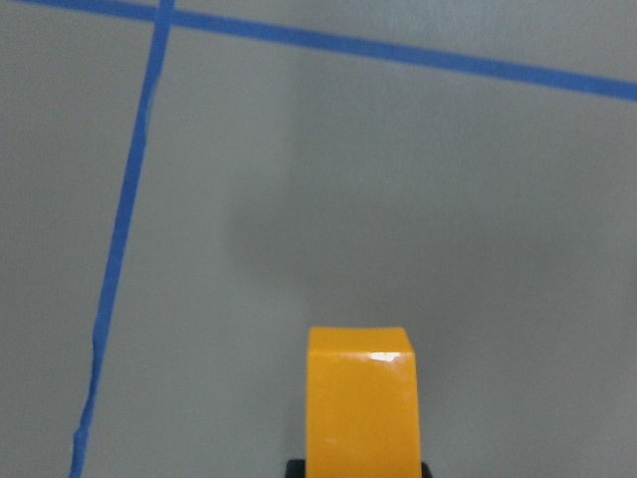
Could you estimate how far point <339, 176> is from the camera?
A) 0.41 meters
B) 0.64 meters
C) 0.27 meters
D) 0.17 meters
C
What distance separates point <540, 59> from the camera?
A) 0.18 meters
B) 0.26 meters
C) 0.52 meters
D) 0.37 meters
B
What's the distance from my viewpoint to point <126, 58>?
A) 0.44 meters
B) 0.28 meters
C) 0.68 meters
B
Depth of point <168, 129> from the viewer?
A) 0.28 meters
B) 0.13 meters
A
Let me know the depth of point <481, 131>.
A) 0.26 meters
B) 0.13 meters
A
